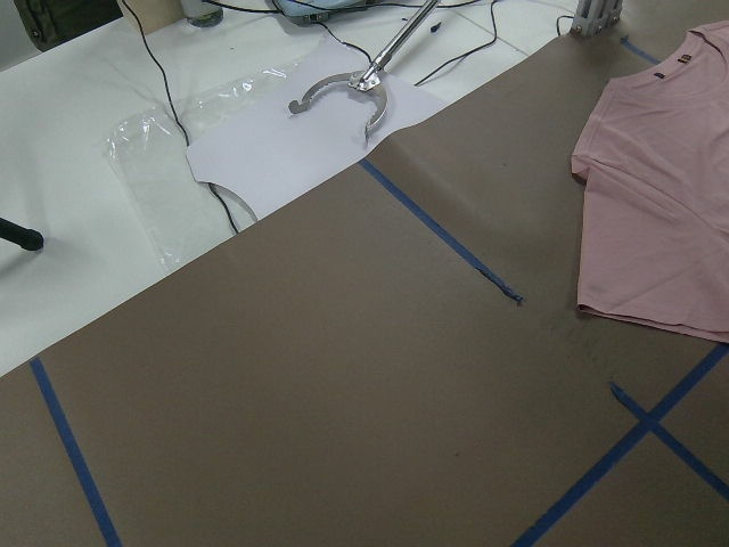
closer one? the surface at (x=505, y=241) / the surface at (x=335, y=398)
Answer:
Of the surface at (x=505, y=241) and the surface at (x=335, y=398), nearest the camera position is the surface at (x=335, y=398).
what is distance of the surface at (x=49, y=366) to the camera
Answer:
From the viewpoint of this photo, the surface at (x=49, y=366) is 0.507 m away.
Depth to the surface at (x=243, y=71), please.
Answer:
The camera depth at the surface at (x=243, y=71) is 0.897 m.
Compute the depth of the surface at (x=422, y=498) in camera coordinates.
Answer:
The camera sees the surface at (x=422, y=498) at a depth of 0.424 m.
What's the depth of the surface at (x=525, y=131) in this frame?
Answer:
The camera sees the surface at (x=525, y=131) at a depth of 0.637 m.
Find the distance between the surface at (x=560, y=211) and the camera.
Answer:
The distance from the camera to the surface at (x=560, y=211) is 0.569 m.
